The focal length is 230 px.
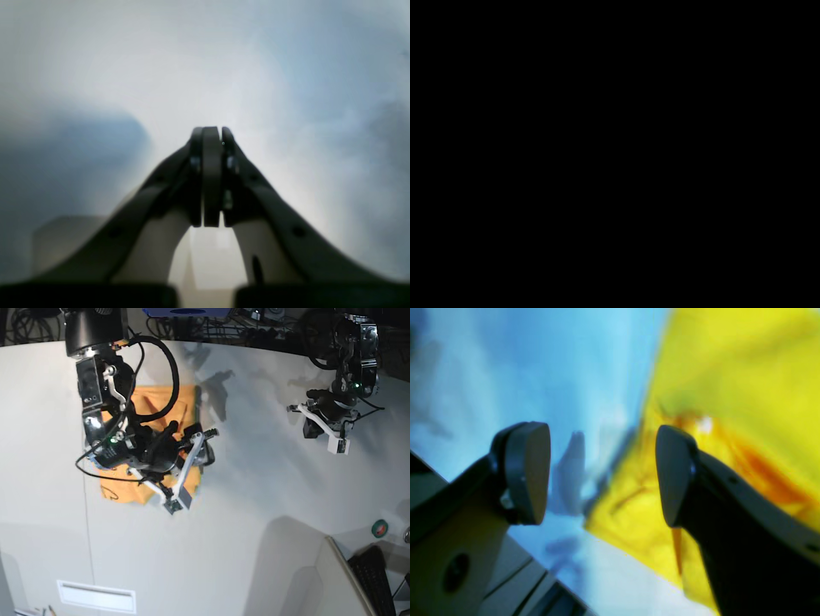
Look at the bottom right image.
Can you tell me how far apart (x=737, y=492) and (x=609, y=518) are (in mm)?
183

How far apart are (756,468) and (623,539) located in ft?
0.451

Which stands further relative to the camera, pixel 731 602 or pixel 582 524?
pixel 582 524

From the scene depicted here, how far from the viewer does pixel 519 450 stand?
8.3 cm

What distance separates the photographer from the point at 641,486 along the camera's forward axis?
227mm

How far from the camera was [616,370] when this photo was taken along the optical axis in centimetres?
21.5

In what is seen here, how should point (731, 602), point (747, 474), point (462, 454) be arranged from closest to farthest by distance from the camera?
point (731, 602)
point (747, 474)
point (462, 454)

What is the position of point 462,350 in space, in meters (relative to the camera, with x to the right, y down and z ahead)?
(-0.176, -0.129, 0.256)

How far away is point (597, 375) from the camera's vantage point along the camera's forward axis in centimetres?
22.0

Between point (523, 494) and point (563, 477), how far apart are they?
165mm

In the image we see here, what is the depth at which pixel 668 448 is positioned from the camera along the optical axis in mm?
107

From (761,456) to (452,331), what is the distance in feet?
1.123

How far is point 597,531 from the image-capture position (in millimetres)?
248

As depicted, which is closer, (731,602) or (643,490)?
(731,602)

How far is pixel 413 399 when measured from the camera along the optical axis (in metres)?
0.290

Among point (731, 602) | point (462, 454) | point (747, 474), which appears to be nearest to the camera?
point (731, 602)

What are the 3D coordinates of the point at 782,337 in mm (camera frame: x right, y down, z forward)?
(123, -92, 178)

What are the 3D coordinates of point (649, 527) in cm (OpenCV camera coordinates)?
(3.3, 6.4, 23.2)

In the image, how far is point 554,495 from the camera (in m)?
0.256

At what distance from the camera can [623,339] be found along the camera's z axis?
0.209 metres

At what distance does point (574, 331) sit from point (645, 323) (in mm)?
66

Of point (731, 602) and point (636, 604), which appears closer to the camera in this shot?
point (731, 602)

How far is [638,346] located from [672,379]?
42 mm
